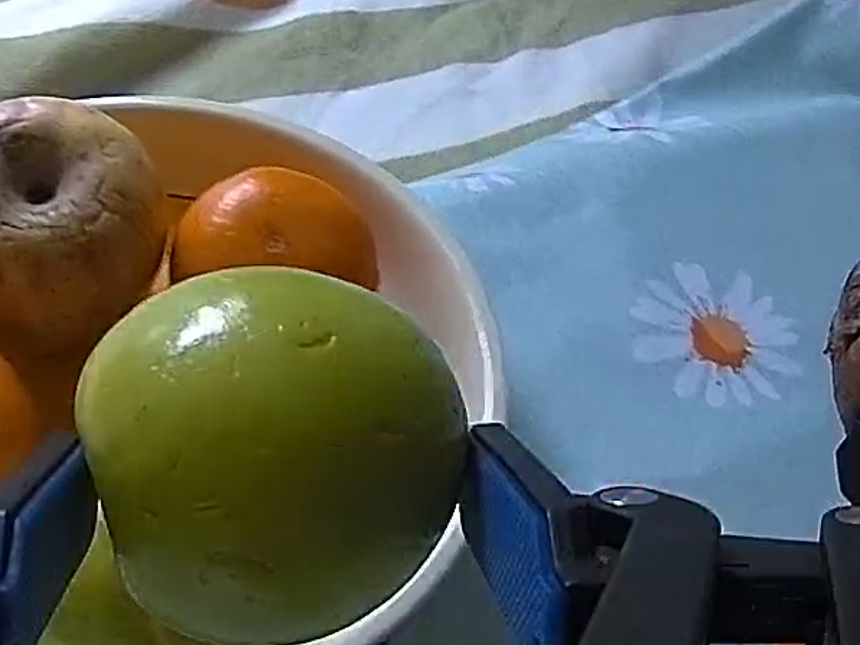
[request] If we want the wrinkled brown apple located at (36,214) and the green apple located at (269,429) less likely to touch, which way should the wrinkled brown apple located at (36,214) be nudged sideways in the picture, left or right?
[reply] Left.
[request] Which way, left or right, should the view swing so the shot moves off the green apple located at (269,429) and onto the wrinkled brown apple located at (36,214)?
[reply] Left.
